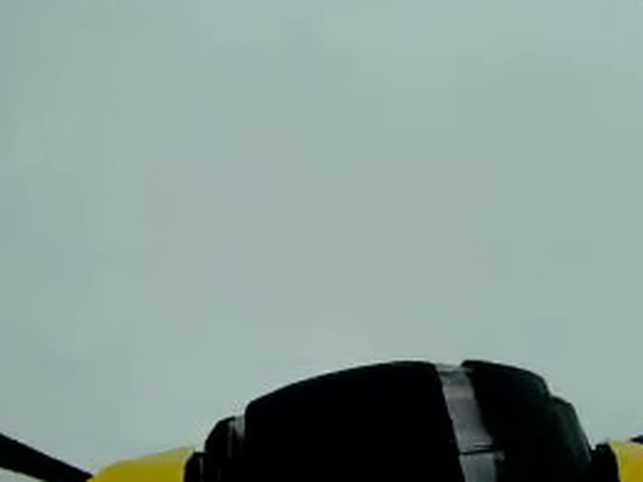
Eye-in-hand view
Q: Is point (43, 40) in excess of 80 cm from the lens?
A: no
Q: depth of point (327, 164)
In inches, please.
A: 9.9 in
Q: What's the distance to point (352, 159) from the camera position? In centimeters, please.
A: 25.4 cm
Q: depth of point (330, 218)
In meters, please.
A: 0.229 m
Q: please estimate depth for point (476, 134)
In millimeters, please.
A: 265 mm
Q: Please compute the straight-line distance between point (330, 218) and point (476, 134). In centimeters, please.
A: 9.8 cm
